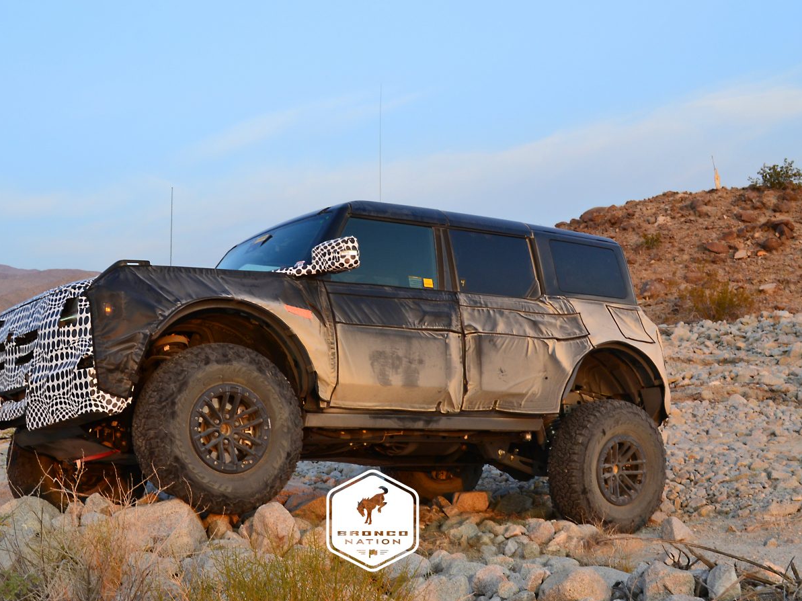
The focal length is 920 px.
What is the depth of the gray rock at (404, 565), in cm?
458.6
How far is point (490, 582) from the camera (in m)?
4.578
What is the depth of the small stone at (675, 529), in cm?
575.4
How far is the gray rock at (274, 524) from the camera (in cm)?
494.1
